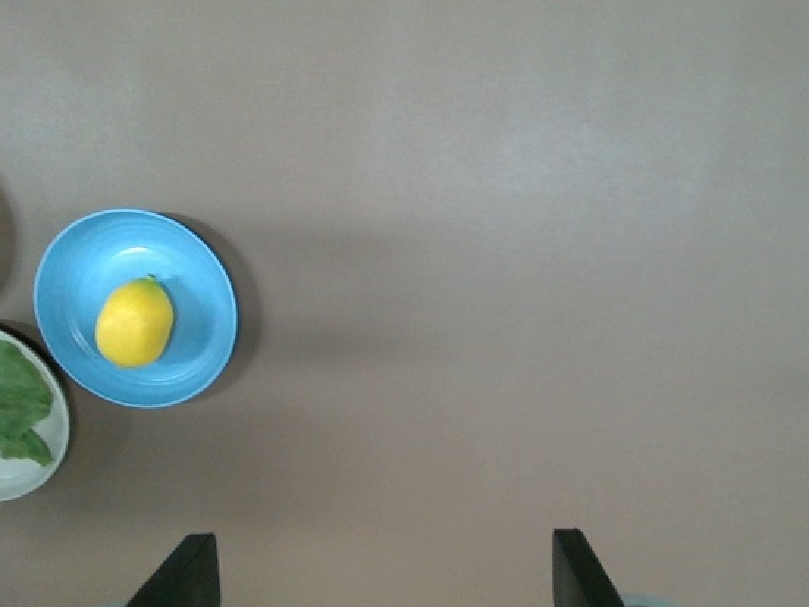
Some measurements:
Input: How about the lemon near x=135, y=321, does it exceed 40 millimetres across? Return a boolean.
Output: True
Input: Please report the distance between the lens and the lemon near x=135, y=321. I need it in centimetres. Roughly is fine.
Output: The lemon near x=135, y=321 sits about 52 centimetres away.
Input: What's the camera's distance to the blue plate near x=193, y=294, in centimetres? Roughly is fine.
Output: About 57 centimetres from the camera.
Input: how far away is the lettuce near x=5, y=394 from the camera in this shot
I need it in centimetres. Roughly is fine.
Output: About 59 centimetres from the camera.
